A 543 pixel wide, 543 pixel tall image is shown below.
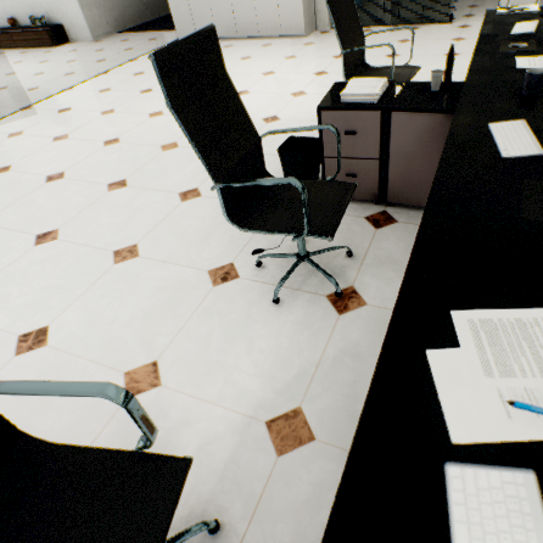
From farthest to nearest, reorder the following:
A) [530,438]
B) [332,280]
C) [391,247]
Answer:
[391,247], [332,280], [530,438]

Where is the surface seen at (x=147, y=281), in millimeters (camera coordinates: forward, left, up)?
(2378, 730, -65)

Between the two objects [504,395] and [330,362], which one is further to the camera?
[330,362]

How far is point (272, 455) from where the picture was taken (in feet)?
4.82

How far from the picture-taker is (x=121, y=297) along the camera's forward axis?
2307 mm

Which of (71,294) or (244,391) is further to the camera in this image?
(71,294)

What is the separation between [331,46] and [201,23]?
2758mm

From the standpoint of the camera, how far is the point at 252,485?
140 centimetres

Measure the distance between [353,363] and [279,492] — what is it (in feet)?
2.01

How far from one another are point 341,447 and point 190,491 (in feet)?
1.89

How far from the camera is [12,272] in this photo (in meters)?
2.67

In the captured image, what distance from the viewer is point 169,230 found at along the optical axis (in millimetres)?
2766

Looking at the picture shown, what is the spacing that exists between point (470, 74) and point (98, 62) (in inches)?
283

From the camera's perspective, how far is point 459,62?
4.60 metres

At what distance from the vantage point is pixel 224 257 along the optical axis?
244 cm

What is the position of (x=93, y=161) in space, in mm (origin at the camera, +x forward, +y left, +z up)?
(3894, 1700, 1054)

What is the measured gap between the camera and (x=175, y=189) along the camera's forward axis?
127 inches

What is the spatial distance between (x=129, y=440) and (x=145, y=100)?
15.4 feet

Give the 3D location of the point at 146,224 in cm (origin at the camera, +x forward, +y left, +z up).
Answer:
(287, 89, 33)

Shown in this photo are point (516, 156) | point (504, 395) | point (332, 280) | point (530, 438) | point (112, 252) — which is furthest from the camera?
point (112, 252)

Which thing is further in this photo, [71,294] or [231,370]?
[71,294]

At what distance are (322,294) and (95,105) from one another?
4711 millimetres

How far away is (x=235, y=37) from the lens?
7149mm
